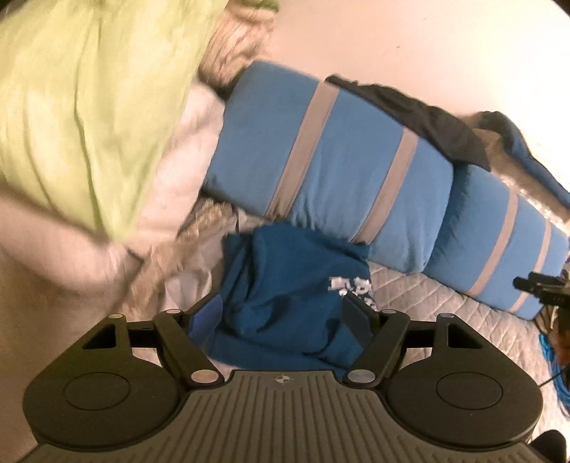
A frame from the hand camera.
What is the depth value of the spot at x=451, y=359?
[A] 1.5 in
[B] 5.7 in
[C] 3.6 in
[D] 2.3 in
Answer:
D
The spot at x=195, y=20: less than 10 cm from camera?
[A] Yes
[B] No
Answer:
B
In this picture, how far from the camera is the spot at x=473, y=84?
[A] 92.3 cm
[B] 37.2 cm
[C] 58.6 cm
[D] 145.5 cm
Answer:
C
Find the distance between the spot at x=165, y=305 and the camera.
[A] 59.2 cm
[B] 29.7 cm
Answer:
B
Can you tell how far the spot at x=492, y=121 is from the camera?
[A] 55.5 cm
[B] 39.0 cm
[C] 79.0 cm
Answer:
A
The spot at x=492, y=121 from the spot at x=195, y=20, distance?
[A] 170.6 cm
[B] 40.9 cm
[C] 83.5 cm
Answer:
C
